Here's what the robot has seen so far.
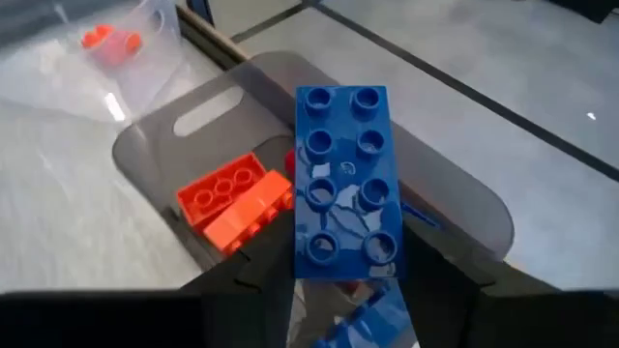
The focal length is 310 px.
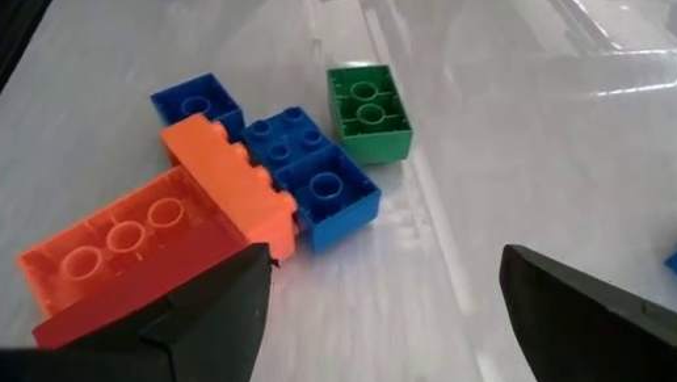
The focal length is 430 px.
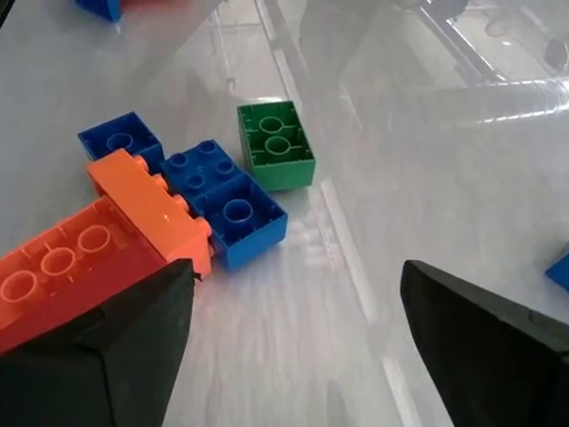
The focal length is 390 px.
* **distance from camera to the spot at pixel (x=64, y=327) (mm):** 62
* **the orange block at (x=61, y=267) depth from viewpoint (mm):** 147
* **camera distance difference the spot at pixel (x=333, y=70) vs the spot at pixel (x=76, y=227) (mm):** 120
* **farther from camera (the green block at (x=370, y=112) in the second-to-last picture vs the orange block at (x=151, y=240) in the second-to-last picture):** green block
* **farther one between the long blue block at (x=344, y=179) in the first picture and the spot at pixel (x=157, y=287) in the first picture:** spot at pixel (x=157, y=287) in the first picture
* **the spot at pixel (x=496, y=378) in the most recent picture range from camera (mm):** 73
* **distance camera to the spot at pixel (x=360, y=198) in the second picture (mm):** 172
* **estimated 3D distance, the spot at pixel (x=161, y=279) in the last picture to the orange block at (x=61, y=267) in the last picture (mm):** 87
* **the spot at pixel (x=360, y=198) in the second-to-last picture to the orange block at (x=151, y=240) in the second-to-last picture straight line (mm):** 80
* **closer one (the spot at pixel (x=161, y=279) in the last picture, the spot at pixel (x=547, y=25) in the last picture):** spot at pixel (x=161, y=279) in the last picture
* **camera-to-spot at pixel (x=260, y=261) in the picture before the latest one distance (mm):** 92
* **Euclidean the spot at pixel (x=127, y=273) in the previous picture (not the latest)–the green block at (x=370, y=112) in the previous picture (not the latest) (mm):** 121
